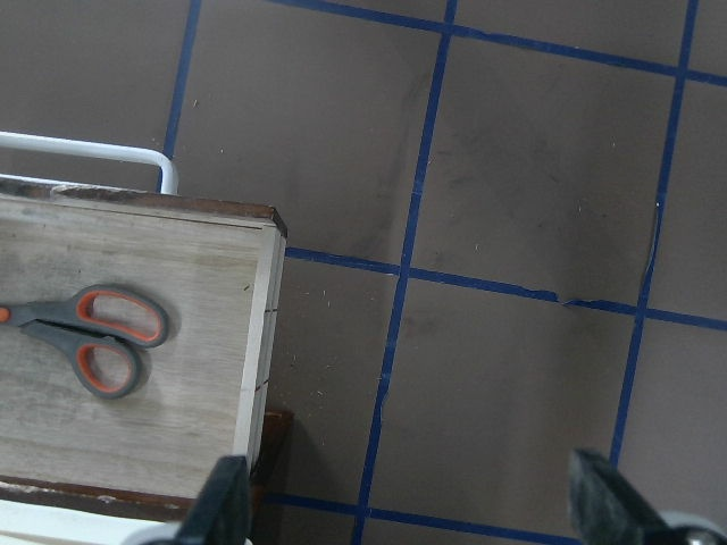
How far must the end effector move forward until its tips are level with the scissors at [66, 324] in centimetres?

About 21.8 centimetres

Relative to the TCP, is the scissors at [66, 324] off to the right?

Nope

